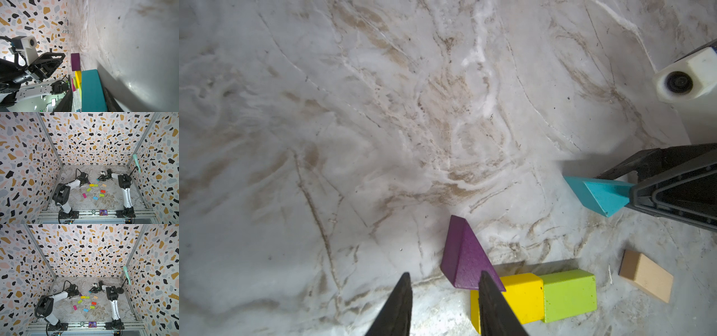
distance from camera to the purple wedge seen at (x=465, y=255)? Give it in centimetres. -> approx. 12.4 centimetres
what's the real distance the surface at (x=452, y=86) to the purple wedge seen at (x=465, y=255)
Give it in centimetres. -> approx. 12.6 centimetres
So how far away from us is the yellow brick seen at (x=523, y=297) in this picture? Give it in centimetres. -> approx. 15.1 centimetres
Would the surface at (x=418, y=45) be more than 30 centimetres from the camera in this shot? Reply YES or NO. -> NO
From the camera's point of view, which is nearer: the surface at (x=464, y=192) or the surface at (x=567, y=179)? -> the surface at (x=464, y=192)
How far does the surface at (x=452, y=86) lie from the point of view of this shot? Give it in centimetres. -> approx. 16.2 centimetres
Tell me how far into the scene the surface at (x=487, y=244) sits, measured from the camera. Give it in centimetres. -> approx. 16.1 centimetres
